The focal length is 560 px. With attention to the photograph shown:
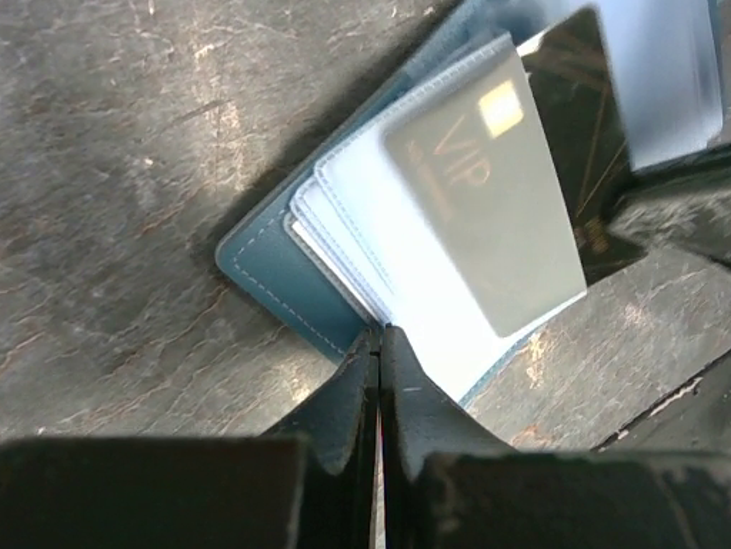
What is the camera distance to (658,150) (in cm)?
17.7

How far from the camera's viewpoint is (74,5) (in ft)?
0.304

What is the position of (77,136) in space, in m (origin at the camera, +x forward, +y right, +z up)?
(0.100, -0.051, 0.024)

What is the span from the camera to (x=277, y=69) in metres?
0.114

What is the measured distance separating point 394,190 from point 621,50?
8.1 centimetres

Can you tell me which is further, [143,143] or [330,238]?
[330,238]

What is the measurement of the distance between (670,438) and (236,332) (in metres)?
0.266

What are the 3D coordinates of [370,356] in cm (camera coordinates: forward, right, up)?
(12.1, 0.1, -1.8)

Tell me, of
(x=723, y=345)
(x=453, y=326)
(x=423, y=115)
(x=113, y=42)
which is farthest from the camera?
(x=723, y=345)

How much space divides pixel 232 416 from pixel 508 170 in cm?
9.2

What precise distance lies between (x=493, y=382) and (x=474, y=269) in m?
0.061

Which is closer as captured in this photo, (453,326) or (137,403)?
(137,403)

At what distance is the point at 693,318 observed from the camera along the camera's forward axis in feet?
0.840

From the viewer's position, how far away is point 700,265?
239 mm

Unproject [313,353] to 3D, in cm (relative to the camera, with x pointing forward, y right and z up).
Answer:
(14.7, -1.4, -2.1)

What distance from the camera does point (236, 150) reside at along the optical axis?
116mm

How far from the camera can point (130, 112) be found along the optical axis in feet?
0.339

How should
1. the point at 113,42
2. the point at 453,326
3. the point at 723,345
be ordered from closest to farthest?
the point at 113,42 → the point at 453,326 → the point at 723,345

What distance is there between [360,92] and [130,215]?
5.5cm

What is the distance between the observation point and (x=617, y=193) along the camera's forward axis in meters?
0.150

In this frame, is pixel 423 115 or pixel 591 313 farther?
pixel 591 313

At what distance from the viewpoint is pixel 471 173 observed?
0.132m

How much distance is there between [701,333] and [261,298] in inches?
9.30
